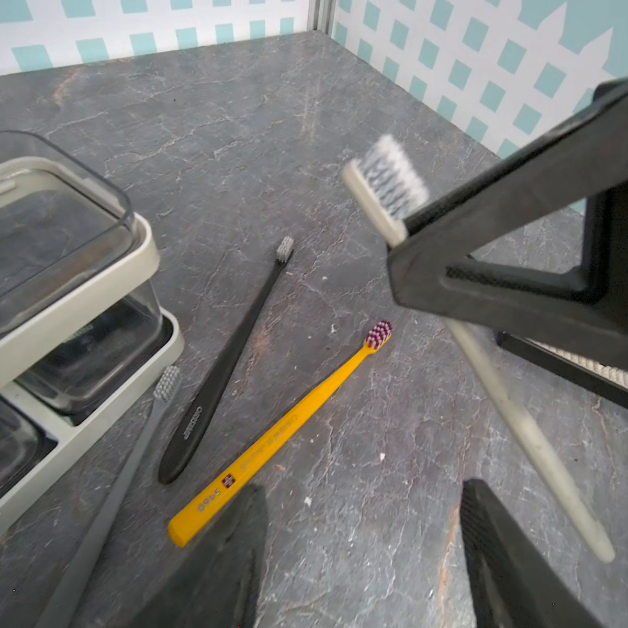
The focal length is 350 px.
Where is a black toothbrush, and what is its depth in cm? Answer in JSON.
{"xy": [184, 441], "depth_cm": 20.1}
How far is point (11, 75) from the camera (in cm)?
34.4
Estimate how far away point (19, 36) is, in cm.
36.5
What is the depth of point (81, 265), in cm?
14.2
